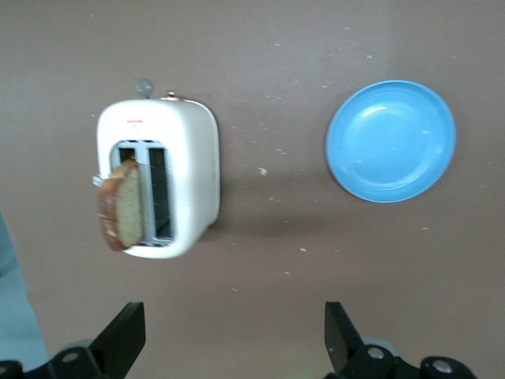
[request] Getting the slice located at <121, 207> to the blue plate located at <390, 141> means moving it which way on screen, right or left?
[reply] right
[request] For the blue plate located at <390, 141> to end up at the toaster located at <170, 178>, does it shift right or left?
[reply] left
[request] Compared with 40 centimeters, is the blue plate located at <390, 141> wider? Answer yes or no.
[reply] no
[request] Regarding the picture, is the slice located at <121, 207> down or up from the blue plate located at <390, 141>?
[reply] down
